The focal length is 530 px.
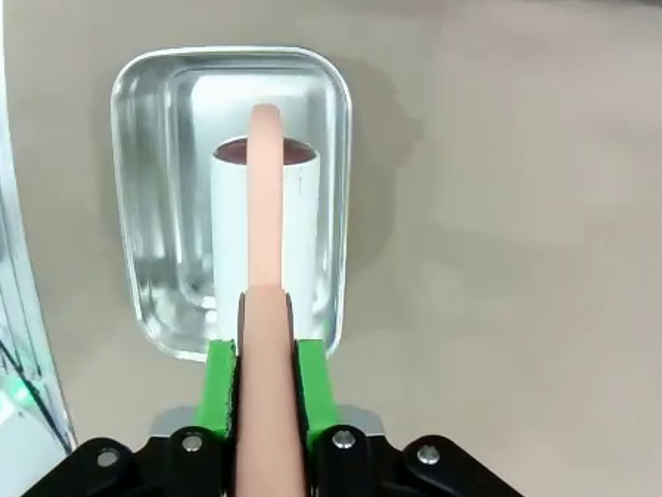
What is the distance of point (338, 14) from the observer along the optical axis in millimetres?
288

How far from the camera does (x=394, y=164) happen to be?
31.8 cm

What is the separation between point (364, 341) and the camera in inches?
14.43

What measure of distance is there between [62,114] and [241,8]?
0.142 meters

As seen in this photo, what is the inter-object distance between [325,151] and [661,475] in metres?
0.418

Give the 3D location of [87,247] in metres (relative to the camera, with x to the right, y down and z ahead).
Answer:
(-0.175, -0.001, 0.358)

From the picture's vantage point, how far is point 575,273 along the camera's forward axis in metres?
0.334

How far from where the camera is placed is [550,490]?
41.0 centimetres

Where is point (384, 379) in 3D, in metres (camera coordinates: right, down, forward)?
(0.039, 0.094, 0.378)

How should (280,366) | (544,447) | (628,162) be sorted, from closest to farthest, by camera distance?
(280,366) < (628,162) < (544,447)

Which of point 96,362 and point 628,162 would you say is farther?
point 96,362

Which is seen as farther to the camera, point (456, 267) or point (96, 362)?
point (96, 362)

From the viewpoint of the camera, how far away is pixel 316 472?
0.102 m

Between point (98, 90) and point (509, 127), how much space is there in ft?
0.852

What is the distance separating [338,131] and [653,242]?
22.9 centimetres

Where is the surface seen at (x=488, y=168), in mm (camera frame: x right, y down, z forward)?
(96, -48, 314)

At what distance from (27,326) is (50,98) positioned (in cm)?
36.8

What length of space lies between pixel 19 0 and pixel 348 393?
1.202 feet

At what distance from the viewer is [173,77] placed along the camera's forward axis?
29.8 cm

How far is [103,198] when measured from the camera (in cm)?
34.3

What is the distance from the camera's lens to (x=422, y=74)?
29.7 cm

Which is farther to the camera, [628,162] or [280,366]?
[628,162]

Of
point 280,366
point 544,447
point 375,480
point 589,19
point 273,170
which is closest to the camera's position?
point 375,480
